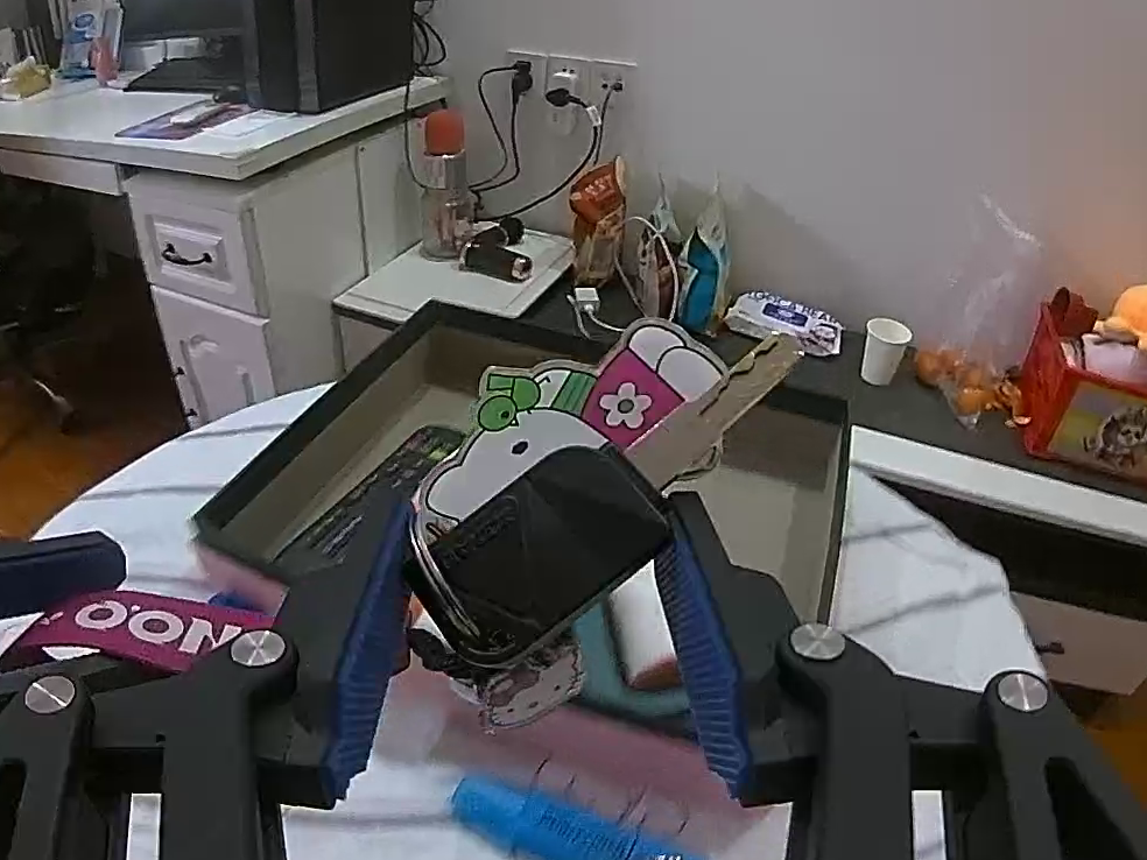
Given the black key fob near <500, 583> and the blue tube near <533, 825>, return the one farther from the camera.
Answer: The blue tube is deeper.
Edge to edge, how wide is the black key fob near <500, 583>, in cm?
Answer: Roughly 2.3 cm.
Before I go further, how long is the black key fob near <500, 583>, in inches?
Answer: 1.6 in end to end.
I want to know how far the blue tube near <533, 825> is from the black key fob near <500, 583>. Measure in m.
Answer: Around 0.189 m.
